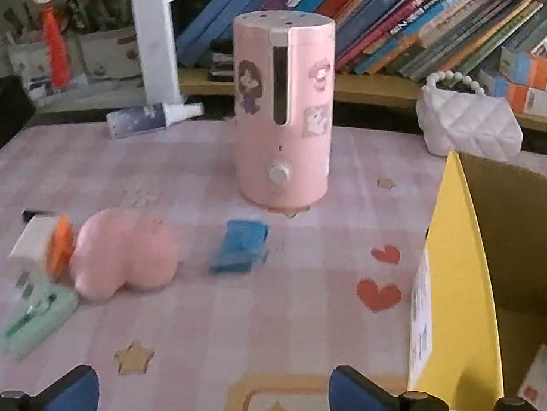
**If the pink cylinder at (284, 54) is struck on the side facing away from the pink plush pig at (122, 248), which way does it get knocked from the camera's view, left or right?**
left

**After a horizontal flip of the picture, which one should I tell a viewer is the rightmost, the pink cylinder at (284, 54) or the pink plush pig?**
the pink plush pig

**If the image is covered over from the top downward, is the pink cylinder at (284, 54) hidden before the pink plush pig?**
yes

**With y measured upward from the image's bottom edge, is the y of the pink cylinder at (284, 54) less than the y of the pink plush pig?**
no

